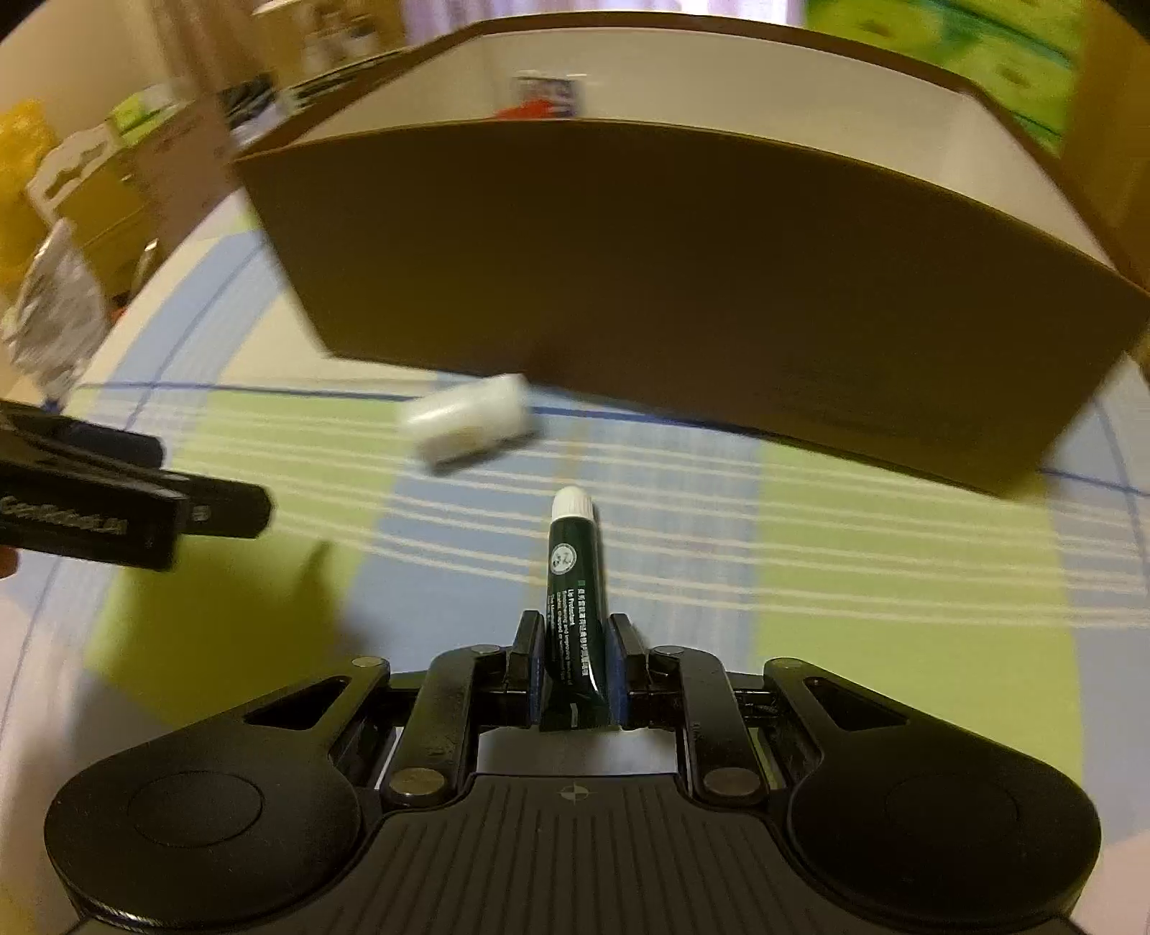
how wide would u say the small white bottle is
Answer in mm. 27
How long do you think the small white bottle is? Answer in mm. 49
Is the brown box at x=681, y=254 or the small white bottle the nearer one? brown box
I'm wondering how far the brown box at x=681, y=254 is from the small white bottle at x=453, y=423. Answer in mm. 104
